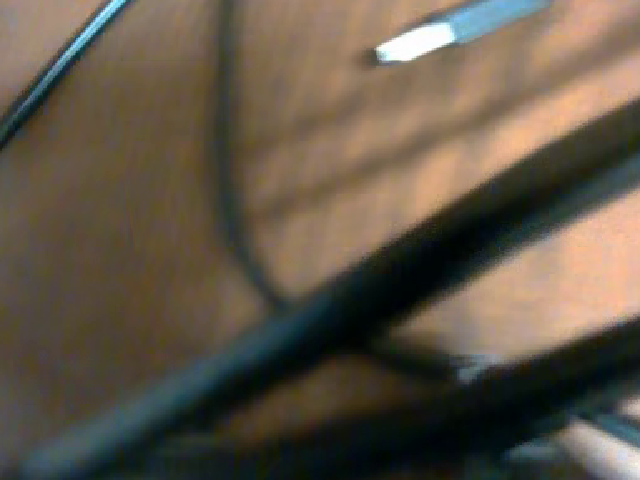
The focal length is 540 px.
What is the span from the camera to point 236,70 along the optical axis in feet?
0.475

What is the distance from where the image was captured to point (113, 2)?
0.161m

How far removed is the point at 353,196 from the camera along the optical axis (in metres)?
0.127

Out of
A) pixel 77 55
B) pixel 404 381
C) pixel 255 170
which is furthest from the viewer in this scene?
pixel 77 55

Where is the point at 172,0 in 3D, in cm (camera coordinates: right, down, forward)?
(-4.4, -7.1, 15.8)

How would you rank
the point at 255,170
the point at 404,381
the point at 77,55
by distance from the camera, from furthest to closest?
the point at 77,55, the point at 255,170, the point at 404,381

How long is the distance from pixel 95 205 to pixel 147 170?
0.016 m

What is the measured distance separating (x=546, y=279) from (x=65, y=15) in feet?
0.511

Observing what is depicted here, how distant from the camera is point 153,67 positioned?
0.495 feet

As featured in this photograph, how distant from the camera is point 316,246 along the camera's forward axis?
0.124 m

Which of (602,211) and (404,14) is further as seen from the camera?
(404,14)

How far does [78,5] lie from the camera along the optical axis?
0.538 ft

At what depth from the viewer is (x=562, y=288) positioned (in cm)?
11.2

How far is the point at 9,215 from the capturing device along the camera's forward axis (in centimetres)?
14.4

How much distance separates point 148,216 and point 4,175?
0.047 m

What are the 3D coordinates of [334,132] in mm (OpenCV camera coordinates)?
(4, -27, 133)

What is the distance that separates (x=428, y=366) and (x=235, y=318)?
4.4 centimetres

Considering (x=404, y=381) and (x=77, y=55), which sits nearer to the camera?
(x=404, y=381)

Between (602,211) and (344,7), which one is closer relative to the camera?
(602,211)

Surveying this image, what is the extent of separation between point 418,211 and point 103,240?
0.078 m

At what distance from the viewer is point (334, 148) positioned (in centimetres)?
13.2

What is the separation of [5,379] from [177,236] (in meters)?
0.052

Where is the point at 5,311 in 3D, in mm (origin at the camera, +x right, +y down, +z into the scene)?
(-77, 18, 134)
